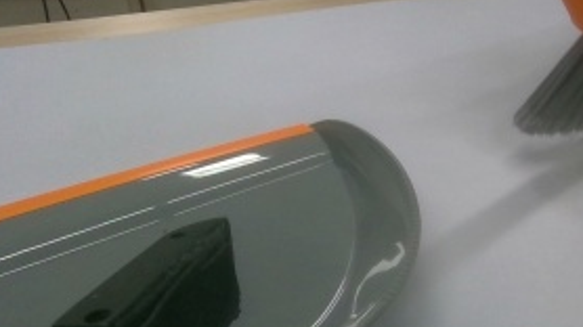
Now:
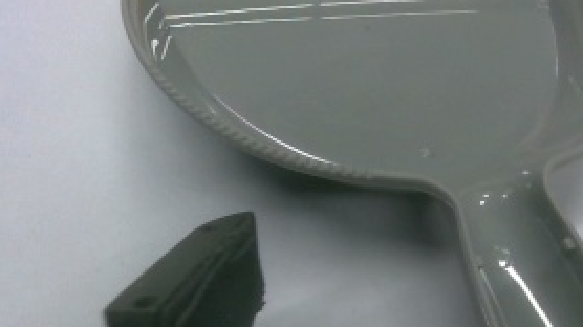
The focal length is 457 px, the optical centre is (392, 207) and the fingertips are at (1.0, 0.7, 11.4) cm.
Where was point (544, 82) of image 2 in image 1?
[345, 238]
